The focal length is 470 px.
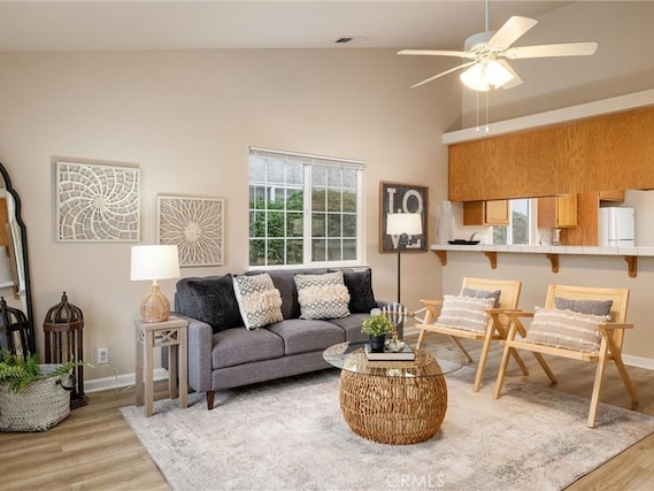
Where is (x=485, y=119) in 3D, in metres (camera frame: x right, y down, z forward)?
(2.00, -1.60, 5.98)

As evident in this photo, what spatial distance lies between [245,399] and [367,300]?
1.55 m

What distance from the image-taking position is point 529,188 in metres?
5.31

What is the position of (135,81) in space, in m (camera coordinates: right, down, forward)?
(-1.55, -1.33, 3.83)

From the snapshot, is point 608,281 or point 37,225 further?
point 608,281

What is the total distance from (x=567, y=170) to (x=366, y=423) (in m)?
3.67

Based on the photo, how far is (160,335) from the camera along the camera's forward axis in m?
3.21

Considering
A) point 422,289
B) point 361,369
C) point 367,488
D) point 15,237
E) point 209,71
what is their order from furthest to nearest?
point 422,289, point 209,71, point 15,237, point 361,369, point 367,488

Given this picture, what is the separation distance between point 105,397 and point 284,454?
1715 millimetres

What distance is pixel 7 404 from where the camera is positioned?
2879 mm

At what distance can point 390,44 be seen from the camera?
516 centimetres

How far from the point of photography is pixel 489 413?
3.18 meters

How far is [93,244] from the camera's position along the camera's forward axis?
369cm

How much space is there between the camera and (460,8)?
14.3ft

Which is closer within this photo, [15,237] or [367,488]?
[367,488]

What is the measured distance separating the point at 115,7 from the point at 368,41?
2710 millimetres

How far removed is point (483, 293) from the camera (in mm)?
4236

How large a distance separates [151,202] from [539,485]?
3.35 m

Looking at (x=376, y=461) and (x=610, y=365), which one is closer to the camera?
(x=376, y=461)

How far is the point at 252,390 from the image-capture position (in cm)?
365

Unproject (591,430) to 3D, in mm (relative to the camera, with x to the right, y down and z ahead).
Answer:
(1637, 1146, 2937)

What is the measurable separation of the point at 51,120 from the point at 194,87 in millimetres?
1175

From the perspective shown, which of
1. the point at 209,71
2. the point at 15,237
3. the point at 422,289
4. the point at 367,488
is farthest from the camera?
the point at 422,289
